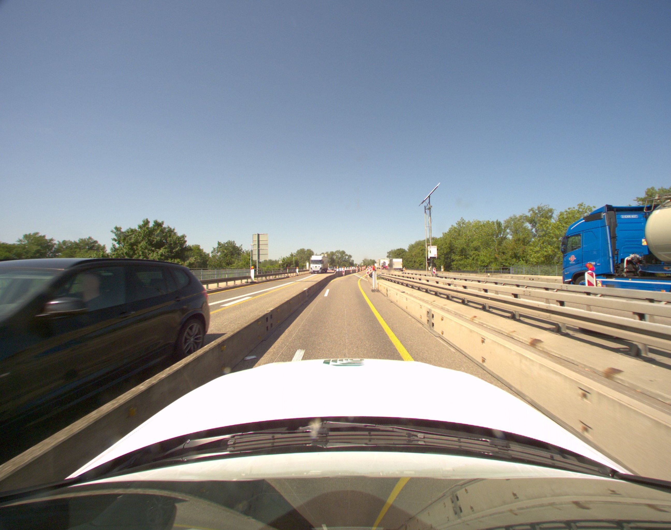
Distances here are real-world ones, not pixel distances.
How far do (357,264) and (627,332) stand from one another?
198ft

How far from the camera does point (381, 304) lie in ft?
31.6

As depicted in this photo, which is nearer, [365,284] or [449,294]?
[449,294]

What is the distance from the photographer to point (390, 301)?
10477 mm

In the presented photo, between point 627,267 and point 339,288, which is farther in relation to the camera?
point 339,288

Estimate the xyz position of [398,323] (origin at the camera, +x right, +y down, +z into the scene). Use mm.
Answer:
(1535, 1560, 6606)

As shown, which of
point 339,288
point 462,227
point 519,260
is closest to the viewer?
point 339,288

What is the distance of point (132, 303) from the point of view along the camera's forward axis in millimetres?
3048

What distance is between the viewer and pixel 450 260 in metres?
58.7

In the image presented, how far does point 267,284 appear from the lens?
21.9m

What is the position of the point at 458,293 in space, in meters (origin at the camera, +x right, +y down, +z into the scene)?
(4.19, 1.06, 8.91)

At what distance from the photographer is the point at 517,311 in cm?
645

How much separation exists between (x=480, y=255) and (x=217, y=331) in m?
50.5

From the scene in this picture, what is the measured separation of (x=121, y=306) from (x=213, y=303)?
6.03ft

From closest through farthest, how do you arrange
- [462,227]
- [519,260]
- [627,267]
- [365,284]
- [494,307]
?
[494,307], [627,267], [365,284], [519,260], [462,227]

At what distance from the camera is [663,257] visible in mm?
9097

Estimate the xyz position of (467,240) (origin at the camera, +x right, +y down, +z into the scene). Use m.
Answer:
(27.39, -4.85, 54.13)

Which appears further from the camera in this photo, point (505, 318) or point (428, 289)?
point (428, 289)

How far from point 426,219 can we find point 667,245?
10.4m

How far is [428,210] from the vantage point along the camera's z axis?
16888 mm

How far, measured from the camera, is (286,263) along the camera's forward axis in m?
58.7

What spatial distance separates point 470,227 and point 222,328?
60.5 meters

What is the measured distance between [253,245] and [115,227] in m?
16.2
